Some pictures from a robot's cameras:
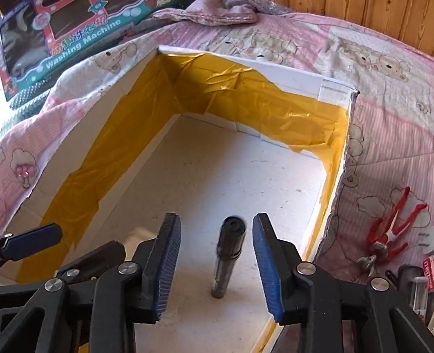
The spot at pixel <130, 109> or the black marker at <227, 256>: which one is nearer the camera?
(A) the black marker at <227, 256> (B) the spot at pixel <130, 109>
A
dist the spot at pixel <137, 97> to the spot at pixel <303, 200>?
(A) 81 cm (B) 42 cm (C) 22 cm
C
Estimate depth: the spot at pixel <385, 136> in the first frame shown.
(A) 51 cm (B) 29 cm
B
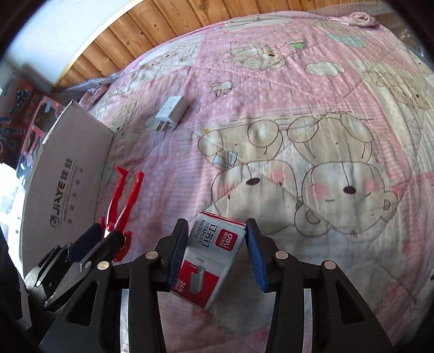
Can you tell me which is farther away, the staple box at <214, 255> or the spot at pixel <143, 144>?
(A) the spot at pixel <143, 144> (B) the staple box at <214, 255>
A
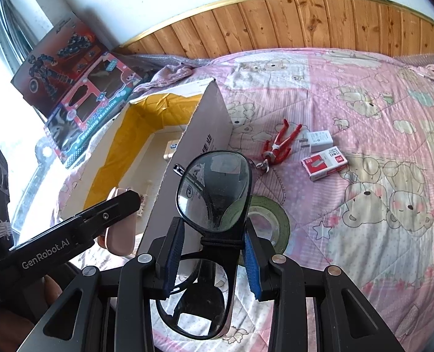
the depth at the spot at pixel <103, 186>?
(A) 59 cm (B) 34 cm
B
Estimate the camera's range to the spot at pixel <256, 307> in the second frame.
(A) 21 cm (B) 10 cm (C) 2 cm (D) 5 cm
B
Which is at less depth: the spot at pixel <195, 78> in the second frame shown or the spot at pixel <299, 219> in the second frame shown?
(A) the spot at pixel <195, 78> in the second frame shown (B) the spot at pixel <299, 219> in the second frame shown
B
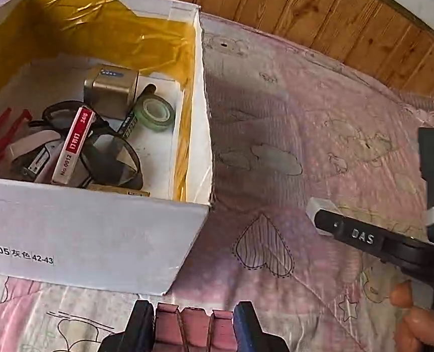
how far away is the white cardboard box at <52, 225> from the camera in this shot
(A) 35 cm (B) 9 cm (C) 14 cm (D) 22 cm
C
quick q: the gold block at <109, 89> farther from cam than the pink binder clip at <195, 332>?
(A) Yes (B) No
A
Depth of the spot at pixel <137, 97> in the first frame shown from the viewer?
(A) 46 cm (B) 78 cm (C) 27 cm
C
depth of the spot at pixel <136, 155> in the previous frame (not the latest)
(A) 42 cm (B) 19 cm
A
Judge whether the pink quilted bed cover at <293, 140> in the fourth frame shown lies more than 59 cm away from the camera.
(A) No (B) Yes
A
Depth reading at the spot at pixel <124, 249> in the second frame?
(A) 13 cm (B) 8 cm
A
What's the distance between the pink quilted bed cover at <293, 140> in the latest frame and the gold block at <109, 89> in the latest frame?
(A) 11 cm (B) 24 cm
B
